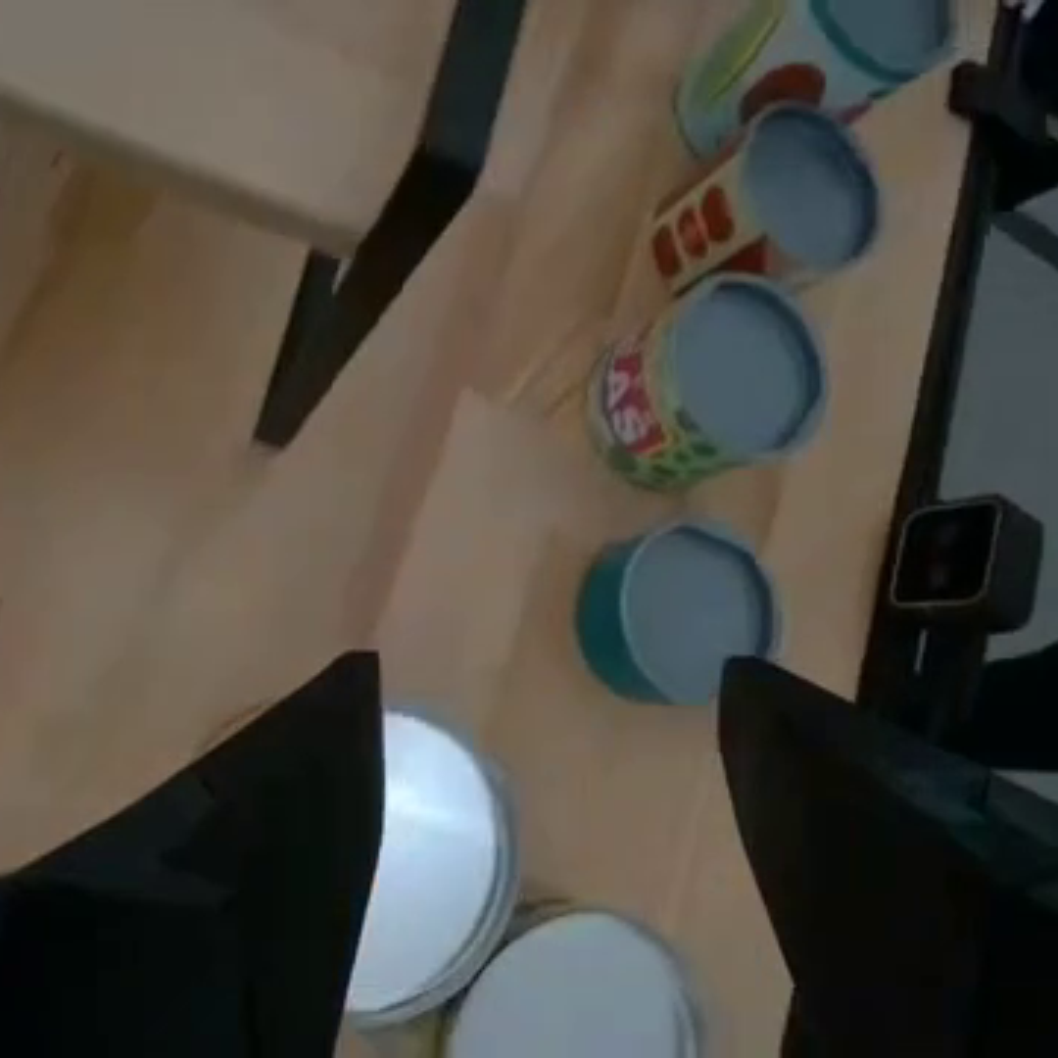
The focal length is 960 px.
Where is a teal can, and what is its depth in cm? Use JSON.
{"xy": [680, 601], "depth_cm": 33.1}
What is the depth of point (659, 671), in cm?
32.2
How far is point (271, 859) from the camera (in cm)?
6.4
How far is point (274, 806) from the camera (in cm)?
6.8
